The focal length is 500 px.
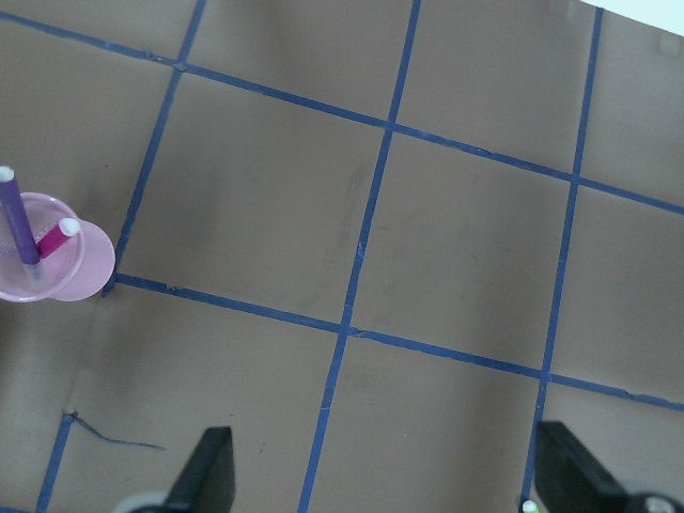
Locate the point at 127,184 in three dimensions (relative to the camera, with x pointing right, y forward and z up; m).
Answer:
(-0.228, 0.523, 0.076)

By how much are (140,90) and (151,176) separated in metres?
0.097

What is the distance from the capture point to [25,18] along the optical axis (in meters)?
0.528

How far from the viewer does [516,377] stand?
1.838 ft

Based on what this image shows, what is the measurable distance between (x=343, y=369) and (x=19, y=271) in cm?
32.5

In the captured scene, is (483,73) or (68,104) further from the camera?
(483,73)

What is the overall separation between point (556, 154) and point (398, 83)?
8.29 inches

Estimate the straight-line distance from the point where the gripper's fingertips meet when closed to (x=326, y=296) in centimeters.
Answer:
38.1

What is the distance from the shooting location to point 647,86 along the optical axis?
63.7cm

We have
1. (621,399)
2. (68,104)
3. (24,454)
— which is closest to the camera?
(24,454)

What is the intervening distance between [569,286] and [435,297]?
0.164 m

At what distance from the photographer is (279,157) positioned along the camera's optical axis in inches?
21.69

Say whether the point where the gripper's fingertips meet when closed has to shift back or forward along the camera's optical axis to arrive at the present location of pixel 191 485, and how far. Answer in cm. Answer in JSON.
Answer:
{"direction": "back", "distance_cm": 4.7}

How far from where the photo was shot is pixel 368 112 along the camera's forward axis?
57.3cm

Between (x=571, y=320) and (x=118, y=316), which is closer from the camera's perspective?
(x=118, y=316)

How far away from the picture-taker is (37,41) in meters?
0.527

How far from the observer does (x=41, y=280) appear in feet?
1.508

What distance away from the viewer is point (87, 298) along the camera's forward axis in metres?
0.501

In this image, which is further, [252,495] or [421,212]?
[421,212]

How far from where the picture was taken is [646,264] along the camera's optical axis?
60.3 centimetres

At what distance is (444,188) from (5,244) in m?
0.443

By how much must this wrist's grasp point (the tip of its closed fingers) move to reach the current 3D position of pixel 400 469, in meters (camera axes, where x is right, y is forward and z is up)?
(0.048, 0.368, -0.169)

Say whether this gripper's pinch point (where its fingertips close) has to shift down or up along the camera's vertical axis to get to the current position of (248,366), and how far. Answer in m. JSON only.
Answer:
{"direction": "down", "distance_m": 0.056}

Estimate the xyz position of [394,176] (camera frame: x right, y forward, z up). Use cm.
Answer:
(5.8, 56.9, 9.1)

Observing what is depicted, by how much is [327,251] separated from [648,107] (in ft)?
1.494

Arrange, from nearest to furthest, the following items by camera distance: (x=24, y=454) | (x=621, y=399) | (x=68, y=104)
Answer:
(x=24, y=454) → (x=68, y=104) → (x=621, y=399)

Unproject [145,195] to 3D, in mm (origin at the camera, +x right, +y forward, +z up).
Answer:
(-209, 524, 65)
